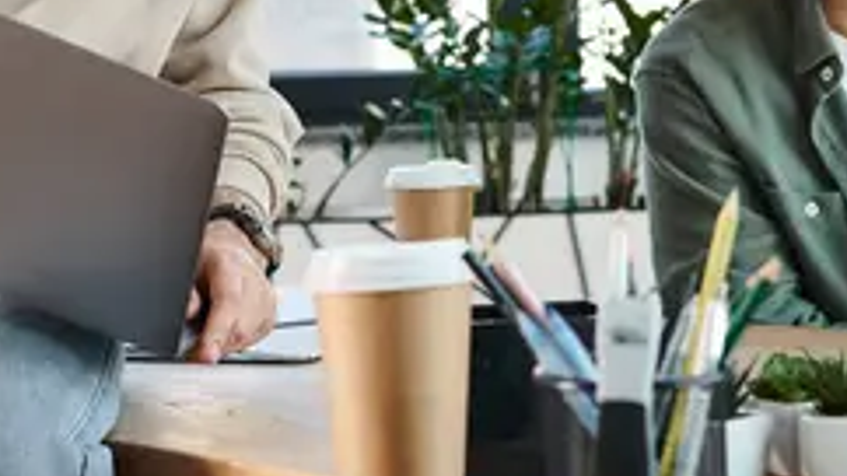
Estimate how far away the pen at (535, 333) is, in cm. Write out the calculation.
Opposite edges: (468, 246), (596, 432)
Real size parallel to the image plane ≈ 9.6 cm
Size in the image = √((596 - 468)² + (432 - 246)²) = 226 px
Focal length ≈ 2130 px
Distance from the camera = focal length × real size / size in the image = 2130 × 9.6 / 226 = 90.5 cm
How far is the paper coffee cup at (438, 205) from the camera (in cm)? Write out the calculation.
Opposite edges: (385, 186), (480, 186)
Real size parallel to the image plane ≈ 7.9 cm
Size in the image = 480 - 385 = 95 px
Distance from the camera = focal length × real size / size in the image = 2130 × 7.9 / 95 = 177.1 cm
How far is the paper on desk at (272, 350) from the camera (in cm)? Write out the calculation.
Opposite edges: (127, 348), (321, 347)
Real size parallel to the image plane ≈ 15.8 cm
Size in the image = √((321 - 127)² + (348 - 347)²) = 194 px
Distance from the camera = focal length × real size / size in the image = 2130 × 15.8 / 194 = 173.5 cm
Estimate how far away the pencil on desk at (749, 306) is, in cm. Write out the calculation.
Opposite edges: (783, 265), (720, 355)
Real size parallel to the image plane ≈ 5.0 cm
Size in the image = √((783 - 720)² + (355 - 265)²) = 110 px
Distance from the camera = focal length × real size / size in the image = 2130 × 5.0 / 110 = 96.8 cm
